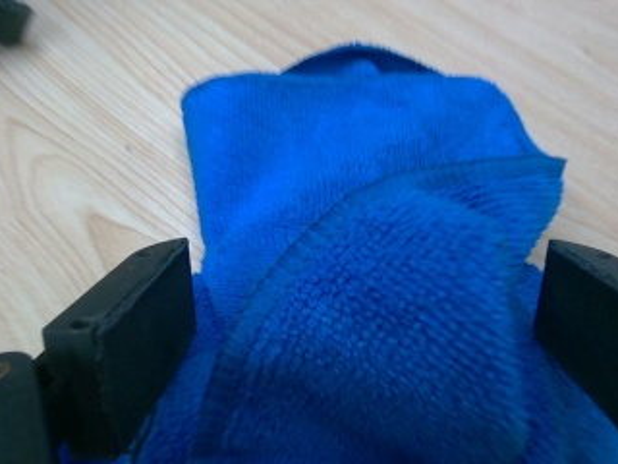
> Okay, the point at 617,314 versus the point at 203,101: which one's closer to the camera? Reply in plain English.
The point at 617,314 sits closer.
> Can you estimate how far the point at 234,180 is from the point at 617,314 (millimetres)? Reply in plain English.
Best guess: 123 mm.
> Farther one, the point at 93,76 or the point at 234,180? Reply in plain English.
I'd go with the point at 93,76.
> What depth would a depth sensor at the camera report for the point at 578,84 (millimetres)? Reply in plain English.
Roughly 195 mm from the viewpoint.
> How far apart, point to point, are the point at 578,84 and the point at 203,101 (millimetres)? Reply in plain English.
Around 175 mm.
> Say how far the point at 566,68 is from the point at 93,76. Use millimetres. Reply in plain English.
Straight line: 233 mm.
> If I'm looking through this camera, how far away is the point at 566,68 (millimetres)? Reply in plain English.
I'd estimate 201 mm.
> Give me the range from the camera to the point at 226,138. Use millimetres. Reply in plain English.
The camera is 165 mm from the point at 226,138.
